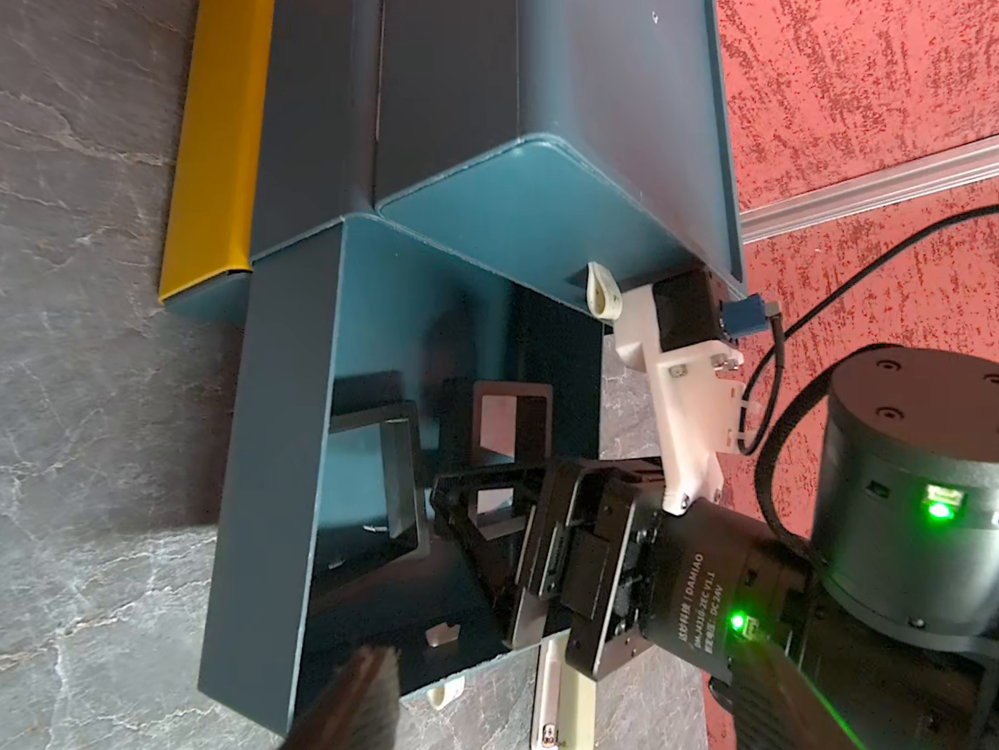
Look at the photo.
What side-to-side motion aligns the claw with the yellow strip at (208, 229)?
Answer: Roughly 15.2 cm to the left.
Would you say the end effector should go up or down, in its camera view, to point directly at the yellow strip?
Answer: Up, in the image.
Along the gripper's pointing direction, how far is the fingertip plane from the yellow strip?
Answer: Something like 18.2 cm.
